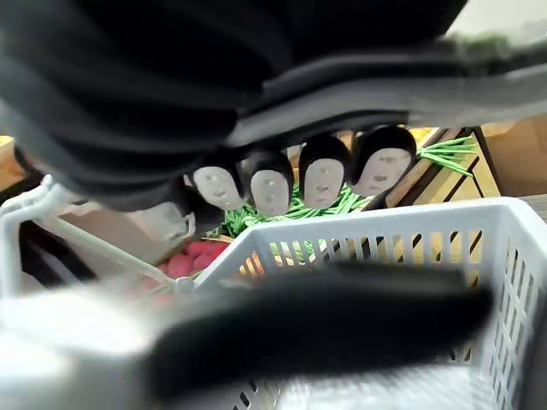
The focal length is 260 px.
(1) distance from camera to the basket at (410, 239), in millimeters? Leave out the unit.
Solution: 249
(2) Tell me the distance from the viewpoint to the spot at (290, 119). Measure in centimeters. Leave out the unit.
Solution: 7
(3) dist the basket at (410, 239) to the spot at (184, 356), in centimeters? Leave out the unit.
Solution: 22
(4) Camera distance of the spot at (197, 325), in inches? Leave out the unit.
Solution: 5
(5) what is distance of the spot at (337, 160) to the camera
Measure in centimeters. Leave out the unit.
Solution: 7
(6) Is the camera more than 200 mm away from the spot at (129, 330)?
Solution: No.
